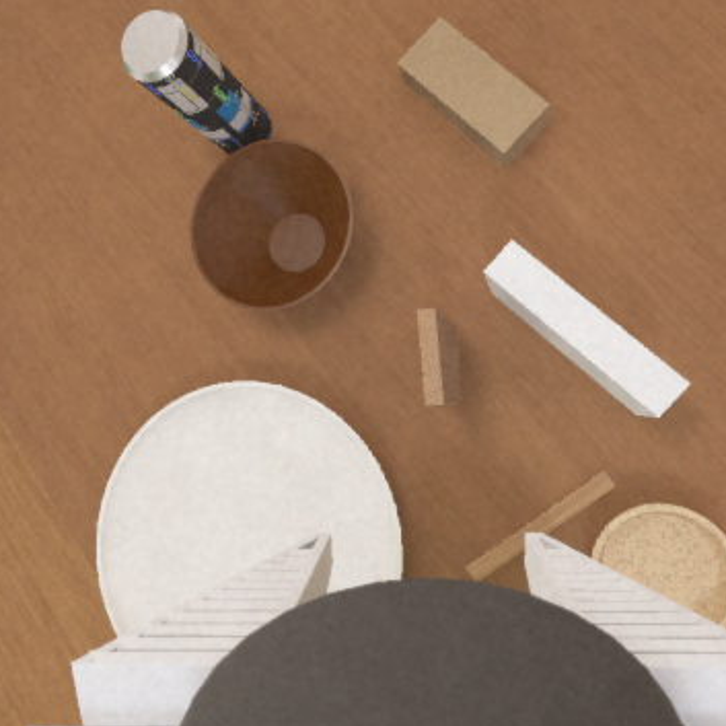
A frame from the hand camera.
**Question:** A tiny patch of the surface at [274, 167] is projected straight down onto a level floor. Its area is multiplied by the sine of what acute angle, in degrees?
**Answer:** 37 deg

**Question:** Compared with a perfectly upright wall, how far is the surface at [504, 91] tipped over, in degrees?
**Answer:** 90 deg

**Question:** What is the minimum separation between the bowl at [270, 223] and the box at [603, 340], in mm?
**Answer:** 108 mm

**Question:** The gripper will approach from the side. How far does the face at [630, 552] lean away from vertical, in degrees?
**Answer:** 90 deg

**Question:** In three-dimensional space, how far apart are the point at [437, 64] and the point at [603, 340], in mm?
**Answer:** 264 mm

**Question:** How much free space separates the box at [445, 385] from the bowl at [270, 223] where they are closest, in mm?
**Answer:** 81 mm

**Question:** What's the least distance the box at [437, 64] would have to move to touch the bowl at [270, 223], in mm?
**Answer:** 99 mm

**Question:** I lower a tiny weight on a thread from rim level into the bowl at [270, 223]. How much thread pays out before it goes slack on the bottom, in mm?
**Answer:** 52 mm

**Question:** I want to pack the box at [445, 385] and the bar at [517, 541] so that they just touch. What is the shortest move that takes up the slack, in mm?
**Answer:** 104 mm

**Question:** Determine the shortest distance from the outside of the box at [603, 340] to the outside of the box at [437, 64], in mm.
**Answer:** 83 mm

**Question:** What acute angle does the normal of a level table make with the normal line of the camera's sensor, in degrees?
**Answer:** 18 deg

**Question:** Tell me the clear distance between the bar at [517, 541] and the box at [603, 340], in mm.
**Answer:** 49 mm

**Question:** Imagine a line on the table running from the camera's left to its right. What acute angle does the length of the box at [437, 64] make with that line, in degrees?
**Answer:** 45 deg

